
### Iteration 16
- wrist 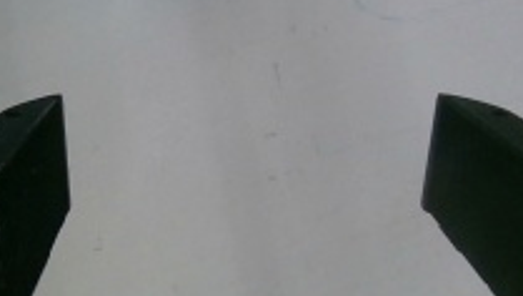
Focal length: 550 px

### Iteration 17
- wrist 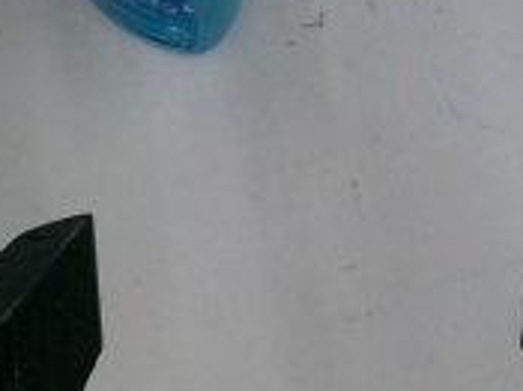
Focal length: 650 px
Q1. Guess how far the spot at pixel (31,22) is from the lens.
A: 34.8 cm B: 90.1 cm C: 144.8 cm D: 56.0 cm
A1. A

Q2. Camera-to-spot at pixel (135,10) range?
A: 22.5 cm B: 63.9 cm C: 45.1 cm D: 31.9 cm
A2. D

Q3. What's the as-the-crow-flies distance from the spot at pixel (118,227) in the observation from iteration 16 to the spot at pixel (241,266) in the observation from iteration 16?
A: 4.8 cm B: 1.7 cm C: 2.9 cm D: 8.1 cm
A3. D

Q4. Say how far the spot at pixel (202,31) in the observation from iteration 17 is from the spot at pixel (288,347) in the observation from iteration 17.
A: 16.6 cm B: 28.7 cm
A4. A

